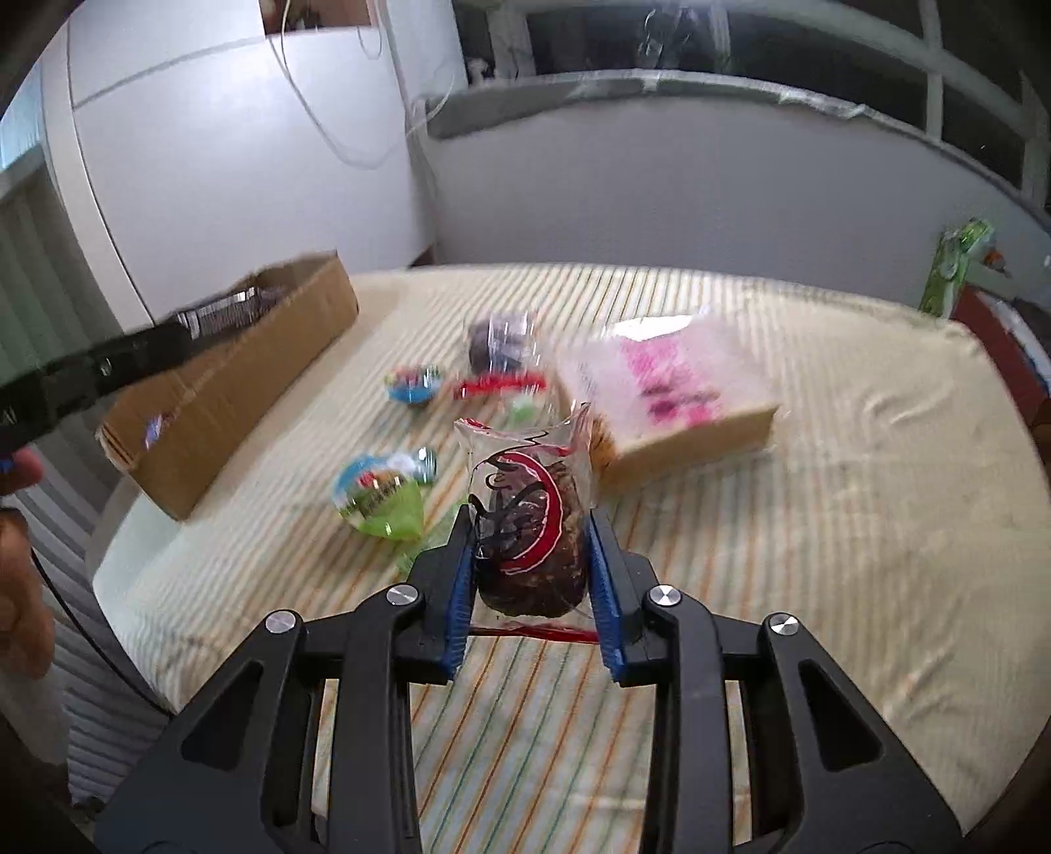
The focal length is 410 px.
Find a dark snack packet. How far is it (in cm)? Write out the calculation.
Pixel: (531, 481)
Edge pixels: (474, 522), (589, 509)
Span in pixels = √((589 − 474)² + (522 − 509)²) = 116 px
Real span ≈ 3.2 cm
Depth = focal length × real span / span in pixels = 410 × 3.2 / 116 = 11.3 cm
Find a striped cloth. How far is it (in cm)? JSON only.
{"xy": [845, 508], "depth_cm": 14.7}
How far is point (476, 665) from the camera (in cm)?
13.4
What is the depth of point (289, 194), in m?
0.435
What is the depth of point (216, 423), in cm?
21.8
